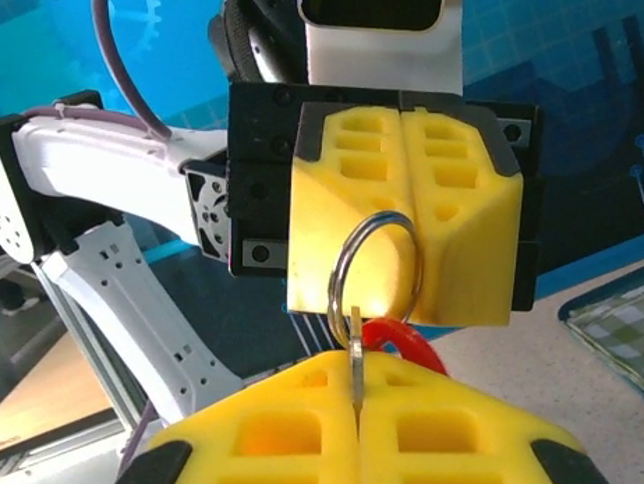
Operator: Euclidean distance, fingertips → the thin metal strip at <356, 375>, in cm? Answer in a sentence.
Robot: The distance from the fingertips to the thin metal strip at <356, 375> is 1.7 cm.
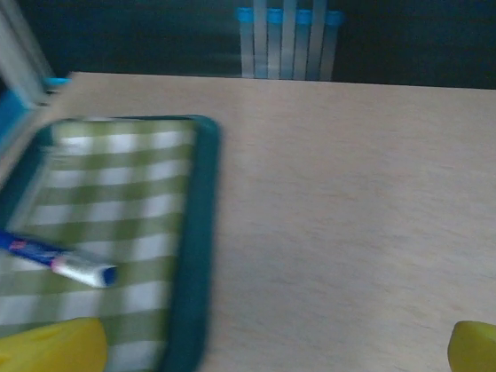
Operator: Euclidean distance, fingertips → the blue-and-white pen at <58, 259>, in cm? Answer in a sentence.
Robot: The distance from the fingertips to the blue-and-white pen at <58, 259> is 25.6 cm.
